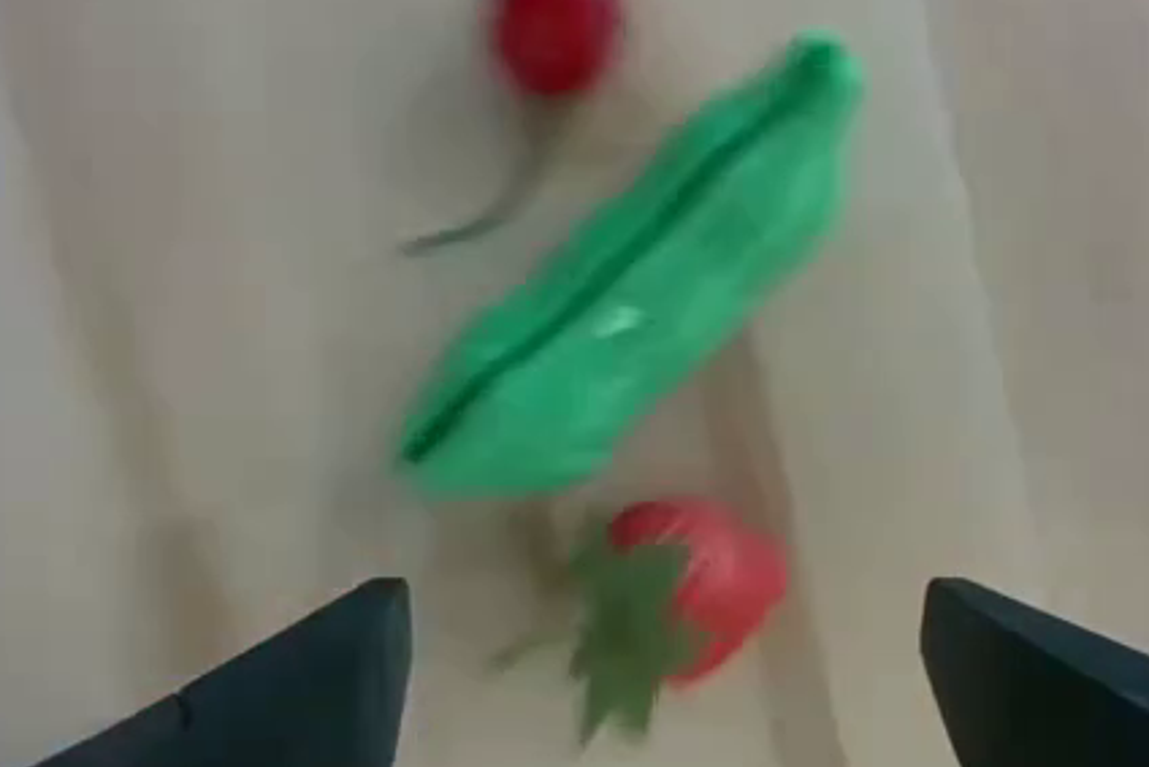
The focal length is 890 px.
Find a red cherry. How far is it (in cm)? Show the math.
Location: (532, 31)
Endpoints: (494, 39), (616, 39)
Size in pixels = 616 - 494 = 122 px
True size ≈ 2.1 cm
Distance = focal length · true size / size in pixels = 890 · 2.1 / 122 = 15.3 cm
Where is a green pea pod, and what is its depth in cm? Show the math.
Location: (651, 283)
Endpoints: (586, 219), (713, 349)
Size in pixels = √((713 - 586)² + (349 - 219)²) = 182 px
True size ≈ 3.1 cm
Distance = focal length · true size / size in pixels = 890 · 3.1 / 182 = 15.2 cm
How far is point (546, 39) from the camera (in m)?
0.152
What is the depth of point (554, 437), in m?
0.146
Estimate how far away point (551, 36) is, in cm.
15.1
